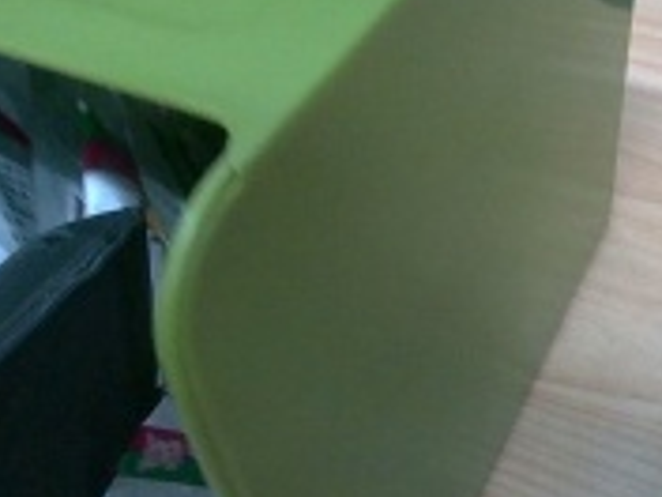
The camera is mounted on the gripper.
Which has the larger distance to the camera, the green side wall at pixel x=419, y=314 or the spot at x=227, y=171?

green side wall at pixel x=419, y=314

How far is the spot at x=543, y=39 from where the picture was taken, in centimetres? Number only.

12.3

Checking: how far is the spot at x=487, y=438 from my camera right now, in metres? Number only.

0.167

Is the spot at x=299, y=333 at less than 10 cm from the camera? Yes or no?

Yes

